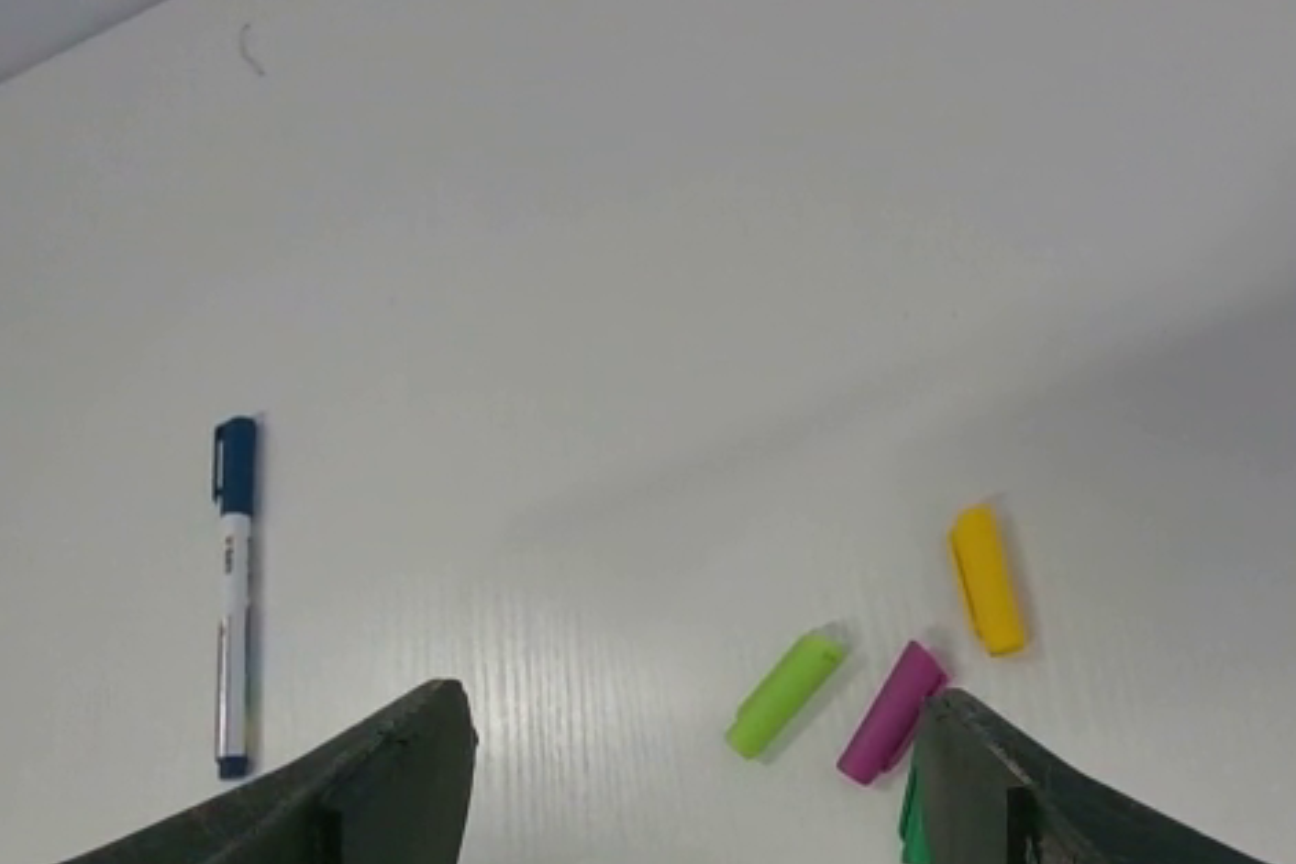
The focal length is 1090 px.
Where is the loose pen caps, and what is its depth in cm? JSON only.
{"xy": [788, 692], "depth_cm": 31.2}
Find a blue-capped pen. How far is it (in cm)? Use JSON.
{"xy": [232, 592], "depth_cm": 39.7}
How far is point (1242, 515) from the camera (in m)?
0.29
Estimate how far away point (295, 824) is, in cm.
9.5
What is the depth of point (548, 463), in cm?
37.0
